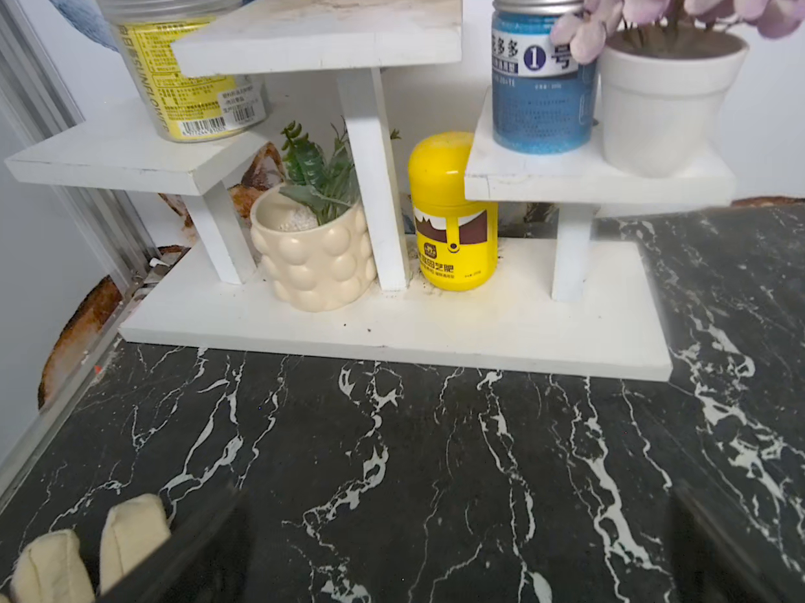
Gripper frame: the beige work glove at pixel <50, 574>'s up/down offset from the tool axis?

down by 6.4 inches

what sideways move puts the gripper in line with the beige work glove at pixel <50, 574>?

left by 9.0 inches

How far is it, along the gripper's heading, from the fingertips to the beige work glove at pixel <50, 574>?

approximately 3.1 inches

